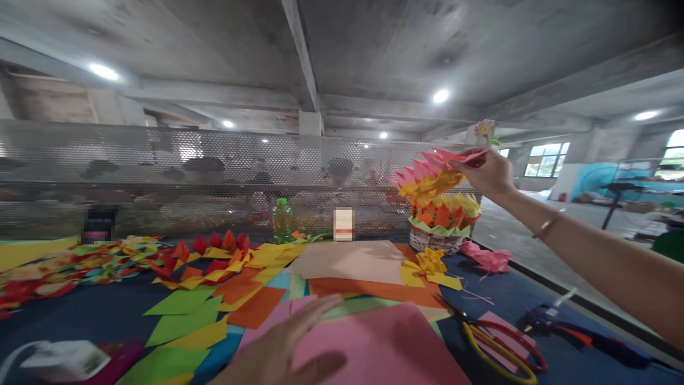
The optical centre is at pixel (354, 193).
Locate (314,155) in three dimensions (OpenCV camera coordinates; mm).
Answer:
(-1075, -1349, 4478)

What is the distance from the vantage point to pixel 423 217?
1.648 feet

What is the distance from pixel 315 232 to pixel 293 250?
0.464 feet

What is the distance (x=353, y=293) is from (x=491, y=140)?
81.1 cm

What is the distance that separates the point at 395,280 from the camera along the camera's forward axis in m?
0.405

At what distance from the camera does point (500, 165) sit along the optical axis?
27.8cm

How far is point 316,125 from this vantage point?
4.073 metres

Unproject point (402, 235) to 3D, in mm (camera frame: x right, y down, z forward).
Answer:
(202, 233, 709)

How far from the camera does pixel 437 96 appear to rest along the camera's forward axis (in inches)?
147.13

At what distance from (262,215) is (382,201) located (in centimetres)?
104.6

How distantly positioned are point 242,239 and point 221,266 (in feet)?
0.432

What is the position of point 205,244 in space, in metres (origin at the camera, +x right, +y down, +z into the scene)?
(-0.442, 0.202, 0.495)

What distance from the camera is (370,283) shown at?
38.7 centimetres

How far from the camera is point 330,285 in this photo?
376 mm

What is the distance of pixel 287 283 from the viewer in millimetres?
383

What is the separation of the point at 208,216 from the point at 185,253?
0.399m

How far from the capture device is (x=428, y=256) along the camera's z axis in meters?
0.480

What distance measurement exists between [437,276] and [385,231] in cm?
31.7
